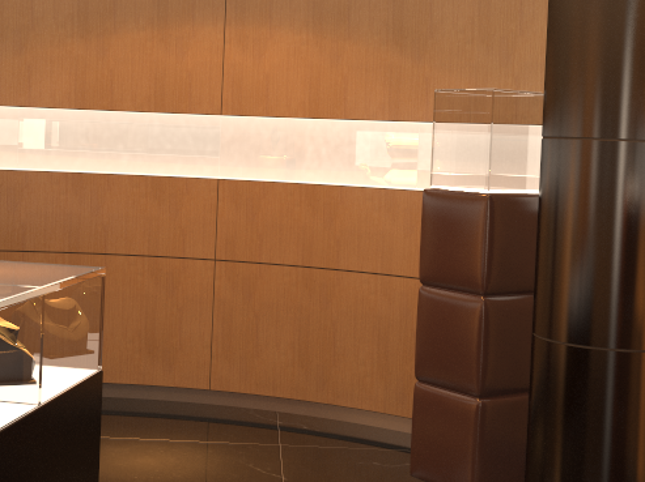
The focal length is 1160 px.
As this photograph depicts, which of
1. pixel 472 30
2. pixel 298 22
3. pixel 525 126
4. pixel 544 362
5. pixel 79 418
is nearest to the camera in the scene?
pixel 79 418

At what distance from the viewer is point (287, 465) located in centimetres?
619

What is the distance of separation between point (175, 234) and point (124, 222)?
0.34 meters

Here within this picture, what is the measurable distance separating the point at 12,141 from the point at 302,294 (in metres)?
2.07

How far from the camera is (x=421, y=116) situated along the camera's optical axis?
6.82 metres

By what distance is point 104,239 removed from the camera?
736 centimetres

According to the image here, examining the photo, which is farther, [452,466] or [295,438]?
[295,438]

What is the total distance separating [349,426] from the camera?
7.11 metres

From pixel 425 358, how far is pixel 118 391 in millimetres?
2479

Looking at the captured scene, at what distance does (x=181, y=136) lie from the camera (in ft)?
24.0

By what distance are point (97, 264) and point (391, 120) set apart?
2.09 meters

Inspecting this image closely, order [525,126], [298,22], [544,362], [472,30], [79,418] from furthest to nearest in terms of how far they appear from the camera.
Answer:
[298,22], [472,30], [525,126], [544,362], [79,418]

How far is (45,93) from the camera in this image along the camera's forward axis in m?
7.23

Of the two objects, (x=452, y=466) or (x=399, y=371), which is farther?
(x=399, y=371)

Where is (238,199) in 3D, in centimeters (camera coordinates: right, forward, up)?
(-53, 729, 26)

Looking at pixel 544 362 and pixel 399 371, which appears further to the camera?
pixel 399 371

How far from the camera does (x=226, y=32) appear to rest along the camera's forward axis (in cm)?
722

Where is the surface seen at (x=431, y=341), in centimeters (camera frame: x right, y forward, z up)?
(53, 585, -50)

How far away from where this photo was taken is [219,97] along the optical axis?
23.8 ft

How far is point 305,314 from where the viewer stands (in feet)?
23.7

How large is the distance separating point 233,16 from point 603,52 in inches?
122

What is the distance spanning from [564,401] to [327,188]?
2.65 m

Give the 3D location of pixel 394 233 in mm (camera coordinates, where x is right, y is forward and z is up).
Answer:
(425, 6948, 49)
